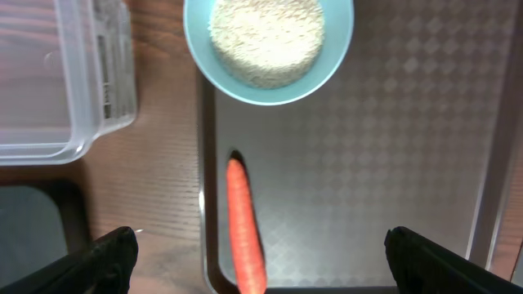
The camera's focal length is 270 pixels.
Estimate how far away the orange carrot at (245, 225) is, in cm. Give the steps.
Real size ≈ 2.4 cm
Endpoints: (230, 229), (255, 224)
Apparent size = √((255 - 230)² + (229 - 224)²) = 25 px
Depth = focal length · real size / apparent size = 270 · 2.4 / 25 = 25.9 cm
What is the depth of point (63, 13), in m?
0.14
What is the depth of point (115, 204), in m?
0.26
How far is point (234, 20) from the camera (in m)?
0.22
